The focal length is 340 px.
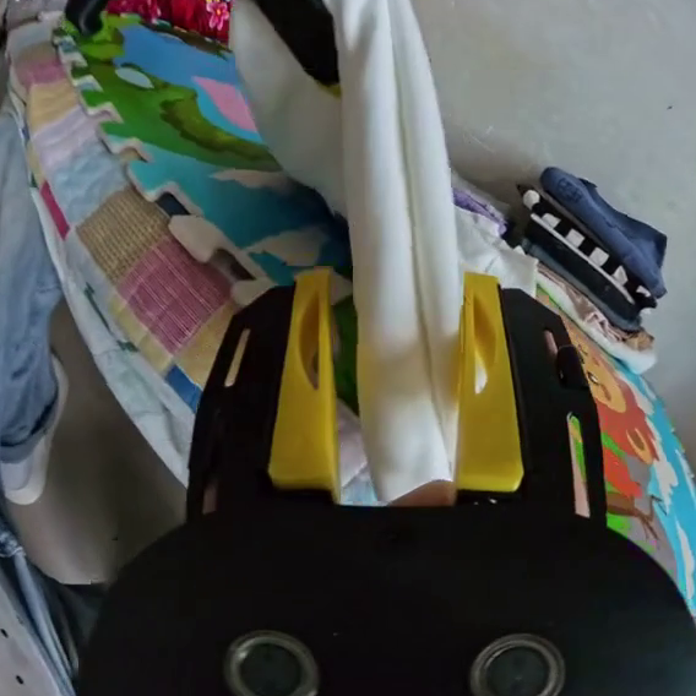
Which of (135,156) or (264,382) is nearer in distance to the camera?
(264,382)

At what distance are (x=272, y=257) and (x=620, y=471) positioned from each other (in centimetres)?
54.7

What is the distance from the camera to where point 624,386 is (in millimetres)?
675

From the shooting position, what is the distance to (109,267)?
0.29 metres

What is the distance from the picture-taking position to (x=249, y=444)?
7.2 centimetres

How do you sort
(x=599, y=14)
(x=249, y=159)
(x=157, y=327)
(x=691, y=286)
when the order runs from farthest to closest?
(x=691, y=286), (x=599, y=14), (x=249, y=159), (x=157, y=327)

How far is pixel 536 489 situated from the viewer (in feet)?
0.19

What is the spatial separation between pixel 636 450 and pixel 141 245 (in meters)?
0.79

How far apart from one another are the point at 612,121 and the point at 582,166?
20.9 cm

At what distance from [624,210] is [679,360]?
0.77 metres

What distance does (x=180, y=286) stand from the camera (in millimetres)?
294

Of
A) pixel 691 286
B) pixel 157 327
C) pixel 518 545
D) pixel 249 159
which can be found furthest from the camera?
pixel 691 286

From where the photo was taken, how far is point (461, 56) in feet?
3.07

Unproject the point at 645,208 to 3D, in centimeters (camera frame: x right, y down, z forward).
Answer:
(110.9, -47.3, 89.9)

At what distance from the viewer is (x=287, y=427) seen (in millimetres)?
74

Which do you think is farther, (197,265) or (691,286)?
(691,286)

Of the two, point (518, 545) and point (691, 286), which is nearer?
point (518, 545)

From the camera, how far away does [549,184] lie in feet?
2.47

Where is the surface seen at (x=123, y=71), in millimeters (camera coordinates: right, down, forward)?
(-378, -400, 366)

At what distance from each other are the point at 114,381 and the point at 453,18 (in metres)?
1.52

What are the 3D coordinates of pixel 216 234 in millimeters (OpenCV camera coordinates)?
(-127, -101, 302)

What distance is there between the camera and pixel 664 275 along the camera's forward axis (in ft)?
3.17

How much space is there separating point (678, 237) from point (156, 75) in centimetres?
167.5
